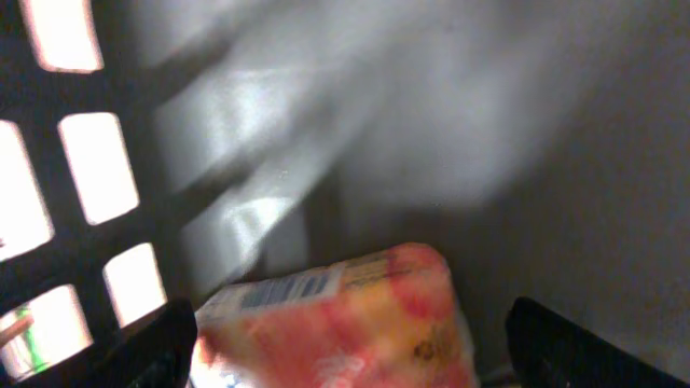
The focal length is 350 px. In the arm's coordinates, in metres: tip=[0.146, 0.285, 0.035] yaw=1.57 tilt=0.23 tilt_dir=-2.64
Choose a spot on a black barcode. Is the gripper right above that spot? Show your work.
Black barcode: pixel (295, 287)
Spot straight below the gripper: (343, 318)
Offset right in the image: about -0.014 m
Offset up in the image: about 0.006 m
Image right, in the arm's axes = (cos(yaw), sin(yaw)) = (cos(1.57), sin(1.57)) = (0.001, 1.000)
Image up, in the arm's axes = (-sin(yaw), cos(yaw)) = (-1.000, 0.001)
Move = offset right * image right + offset up * image up = -0.014 * (0.001, 1.000) + 0.006 * (-1.000, 0.001) = (-0.006, -0.014) m
New position = tip + move = (0.146, 0.285) + (-0.006, -0.014) = (0.140, 0.271) m
Length of the move = sqrt((-0.006)^2 + (-0.014)^2) = 0.015 m
Lined up (within 0.02 m)? 0.015 < 0.02, so yes
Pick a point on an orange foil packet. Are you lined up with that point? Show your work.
Orange foil packet: pixel (350, 324)
Spot straight below the gripper: (343, 318)
Offset right in the image: about 0.003 m
Offset up in the image: about 0.004 m
Image right, in the arm's axes = (cos(yaw), sin(yaw)) = (cos(1.57), sin(1.57)) = (0.001, 1.000)
Image up, in the arm's axes = (-sin(yaw), cos(yaw)) = (-1.000, 0.001)
Move = offset right * image right + offset up * image up = 0.003 * (0.001, 1.000) + 0.004 * (-1.000, 0.001) = (-0.004, 0.003) m
New position = tip + move = (0.146, 0.285) + (-0.004, 0.003) = (0.142, 0.288) m
Length of the move = sqrt((-0.004)^2 + 0.003^2) = 0.005 m
Lined up (within 0.02 m)? 0.005 < 0.02, so yes
